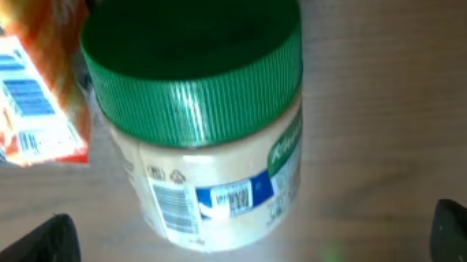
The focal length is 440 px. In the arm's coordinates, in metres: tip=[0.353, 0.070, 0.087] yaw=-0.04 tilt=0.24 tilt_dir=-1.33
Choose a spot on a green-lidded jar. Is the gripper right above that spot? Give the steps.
Green-lidded jar: at (191, 36)
Spot straight below the gripper: (236, 133)
Error right in the image ≈ -0.012 m
Error up in the image ≈ 0.021 m
Image right, in the arm's axes = (cos(yaw), sin(yaw)) = (cos(-0.04), sin(-0.04)) = (0.999, -0.040)
Image up, in the arm's axes = (-sin(yaw), cos(yaw)) = (0.040, 0.999)
Move = error right * image right + error up * image up = -0.012 * (0.999, -0.040) + 0.021 * (0.040, 0.999) = (-0.011, 0.021) m
New position = tip + move = (0.353, 0.070) + (-0.011, 0.021) = (0.342, 0.091) m
Distance to move = sqrt((-0.011)^2 + 0.021^2) = 0.024 m
Lined up (within 0.02 m)? 0.024 >= 0.02, so no
